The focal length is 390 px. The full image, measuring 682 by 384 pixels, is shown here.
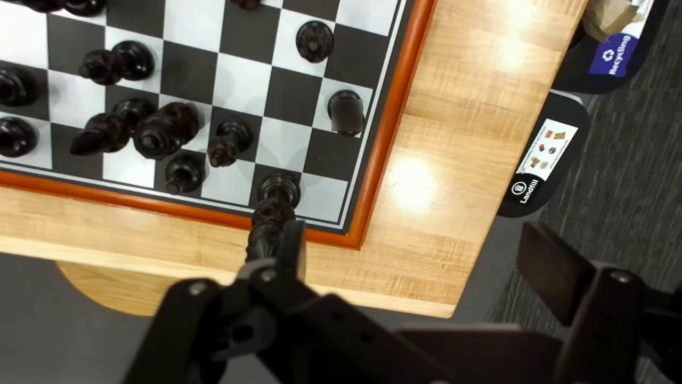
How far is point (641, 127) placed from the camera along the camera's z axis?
1.46 m

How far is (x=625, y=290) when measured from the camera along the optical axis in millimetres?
107

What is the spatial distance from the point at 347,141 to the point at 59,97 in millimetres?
219

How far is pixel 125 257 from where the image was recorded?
0.36 meters

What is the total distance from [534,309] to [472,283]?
35.0cm

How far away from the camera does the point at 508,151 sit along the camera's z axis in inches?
13.69

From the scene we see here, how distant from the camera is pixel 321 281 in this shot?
1.285 feet

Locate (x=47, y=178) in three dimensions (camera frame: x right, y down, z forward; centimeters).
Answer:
(-23.8, -1.1, 31.7)

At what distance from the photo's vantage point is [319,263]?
1.255 feet

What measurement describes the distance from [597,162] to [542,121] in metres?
0.87

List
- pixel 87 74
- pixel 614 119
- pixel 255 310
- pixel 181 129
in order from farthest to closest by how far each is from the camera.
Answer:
pixel 614 119
pixel 181 129
pixel 87 74
pixel 255 310

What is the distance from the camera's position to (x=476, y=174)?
0.35 meters

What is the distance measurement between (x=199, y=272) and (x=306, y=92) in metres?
0.20

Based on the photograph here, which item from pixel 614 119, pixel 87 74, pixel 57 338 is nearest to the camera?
pixel 87 74

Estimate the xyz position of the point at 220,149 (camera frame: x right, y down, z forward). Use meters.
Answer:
(-0.081, -0.029, 0.262)

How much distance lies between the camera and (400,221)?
37.0cm

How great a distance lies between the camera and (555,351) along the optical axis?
3.34 inches

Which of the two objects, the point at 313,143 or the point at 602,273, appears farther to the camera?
the point at 313,143

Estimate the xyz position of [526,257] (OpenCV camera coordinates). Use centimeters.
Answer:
(7.3, 2.6, 15.4)

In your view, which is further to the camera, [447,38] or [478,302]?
[478,302]

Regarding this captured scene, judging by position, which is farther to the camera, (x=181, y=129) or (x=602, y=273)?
(x=181, y=129)

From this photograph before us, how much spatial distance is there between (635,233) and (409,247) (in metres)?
1.74

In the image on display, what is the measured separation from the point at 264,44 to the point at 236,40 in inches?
0.79
